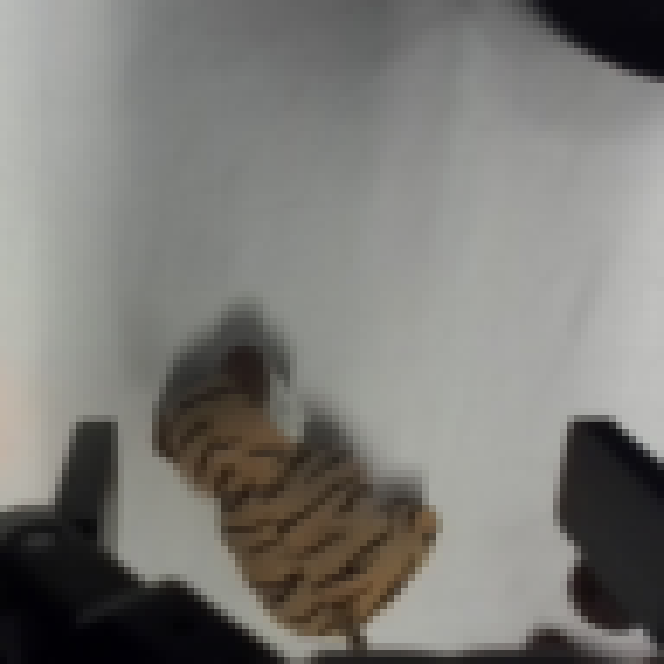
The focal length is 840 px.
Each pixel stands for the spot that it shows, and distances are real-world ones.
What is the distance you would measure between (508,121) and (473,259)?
0.062 metres

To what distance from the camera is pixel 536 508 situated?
0.445m

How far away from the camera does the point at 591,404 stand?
43.2 cm

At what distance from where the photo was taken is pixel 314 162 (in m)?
0.373

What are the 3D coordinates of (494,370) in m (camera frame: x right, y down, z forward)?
(0.075, 0.018, 0.417)

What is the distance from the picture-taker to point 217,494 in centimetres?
35.7

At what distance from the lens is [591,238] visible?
40.6cm

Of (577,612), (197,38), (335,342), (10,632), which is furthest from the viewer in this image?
(577,612)

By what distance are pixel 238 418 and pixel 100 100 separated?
0.149m

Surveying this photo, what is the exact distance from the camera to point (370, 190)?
0.381 m

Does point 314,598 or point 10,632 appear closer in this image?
point 10,632

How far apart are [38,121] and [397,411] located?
216 millimetres

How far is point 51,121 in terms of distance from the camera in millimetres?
348

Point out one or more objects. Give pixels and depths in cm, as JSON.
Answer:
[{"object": "plush toy", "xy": [293, 515], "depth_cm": 35.3}]

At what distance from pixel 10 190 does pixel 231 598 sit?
0.234 m

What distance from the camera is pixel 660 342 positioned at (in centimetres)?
42.7

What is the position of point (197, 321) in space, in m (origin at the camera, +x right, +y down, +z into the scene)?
(-0.063, -0.005, 0.385)

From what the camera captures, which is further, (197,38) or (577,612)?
(577,612)
